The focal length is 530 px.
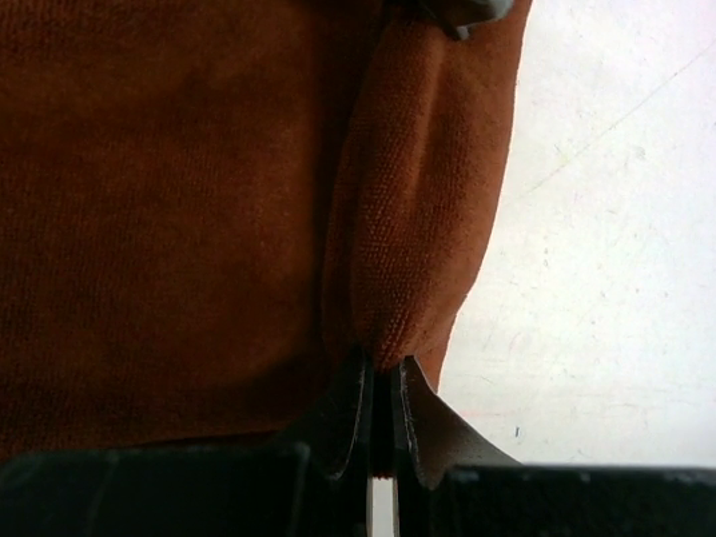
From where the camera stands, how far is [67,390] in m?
0.13

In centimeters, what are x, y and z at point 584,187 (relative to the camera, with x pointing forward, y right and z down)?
(23.0, 10.1, -3.6)

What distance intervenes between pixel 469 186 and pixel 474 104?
26 mm

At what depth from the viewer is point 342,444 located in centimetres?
8.0

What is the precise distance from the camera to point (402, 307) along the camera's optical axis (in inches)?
5.20

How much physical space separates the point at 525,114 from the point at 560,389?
12.1cm

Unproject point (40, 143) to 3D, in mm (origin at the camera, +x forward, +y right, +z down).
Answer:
(123, -71, -28)

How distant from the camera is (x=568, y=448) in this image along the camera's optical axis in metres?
0.24

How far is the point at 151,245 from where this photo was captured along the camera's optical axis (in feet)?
0.44

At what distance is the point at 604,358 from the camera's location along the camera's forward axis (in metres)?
0.25

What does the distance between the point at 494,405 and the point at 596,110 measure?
13.8 centimetres

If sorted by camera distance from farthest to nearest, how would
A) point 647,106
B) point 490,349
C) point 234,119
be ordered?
point 647,106 → point 490,349 → point 234,119

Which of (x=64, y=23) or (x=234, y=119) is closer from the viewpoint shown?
(x=64, y=23)

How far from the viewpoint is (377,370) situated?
0.430ft

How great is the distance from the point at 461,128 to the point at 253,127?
58 millimetres

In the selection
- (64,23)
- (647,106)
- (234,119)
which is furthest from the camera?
(647,106)

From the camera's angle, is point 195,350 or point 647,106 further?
point 647,106

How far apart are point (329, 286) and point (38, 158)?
0.248 feet

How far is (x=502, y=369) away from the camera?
8.27 inches

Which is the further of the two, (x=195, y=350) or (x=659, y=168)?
(x=659, y=168)

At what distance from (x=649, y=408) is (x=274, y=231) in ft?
0.77

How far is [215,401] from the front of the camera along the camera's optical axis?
0.14 m

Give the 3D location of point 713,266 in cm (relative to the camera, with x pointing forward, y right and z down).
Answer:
(29.7, 21.0, -0.1)
